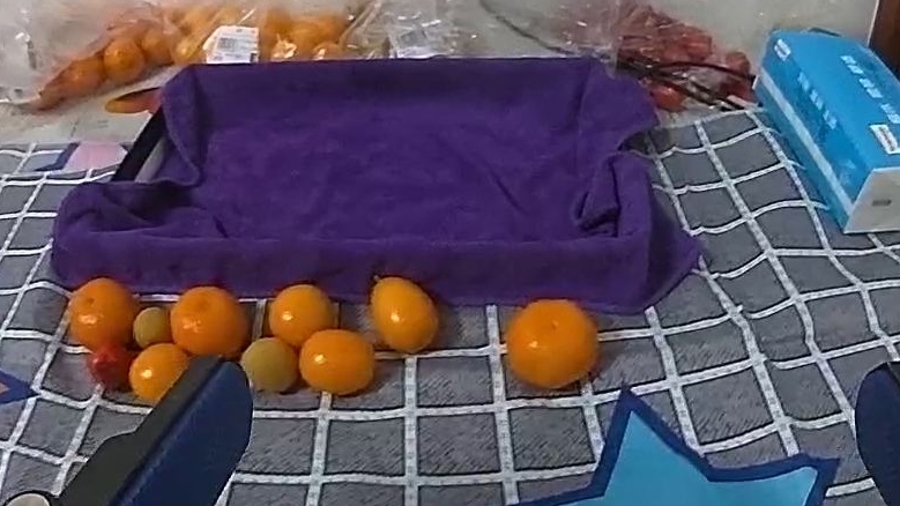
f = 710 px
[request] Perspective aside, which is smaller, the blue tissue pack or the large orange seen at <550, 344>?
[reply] the large orange
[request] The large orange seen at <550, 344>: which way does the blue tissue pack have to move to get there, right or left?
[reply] left
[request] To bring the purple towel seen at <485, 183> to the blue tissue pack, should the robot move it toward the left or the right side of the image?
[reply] right
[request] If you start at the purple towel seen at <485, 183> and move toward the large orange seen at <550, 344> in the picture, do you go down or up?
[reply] down
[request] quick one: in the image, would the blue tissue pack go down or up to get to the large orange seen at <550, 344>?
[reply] down
